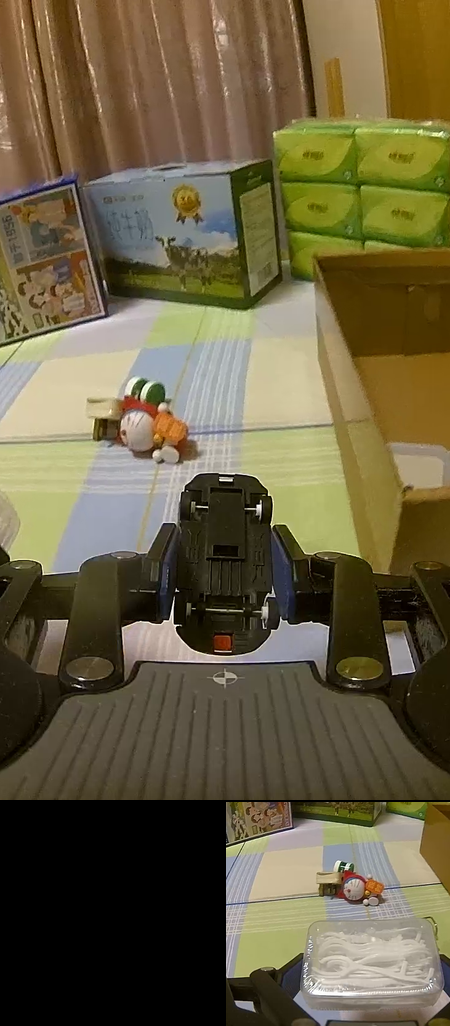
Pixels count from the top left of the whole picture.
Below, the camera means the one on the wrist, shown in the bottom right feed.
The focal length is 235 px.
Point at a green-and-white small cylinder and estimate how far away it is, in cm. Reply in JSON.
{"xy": [344, 865], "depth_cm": 44.7}
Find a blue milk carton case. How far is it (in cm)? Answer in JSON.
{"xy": [237, 802], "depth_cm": 47.3}
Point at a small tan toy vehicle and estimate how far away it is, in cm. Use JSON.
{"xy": [328, 883], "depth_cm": 40.4}
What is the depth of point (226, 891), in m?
0.42
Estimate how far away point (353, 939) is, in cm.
14.2
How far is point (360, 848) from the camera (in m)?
0.55
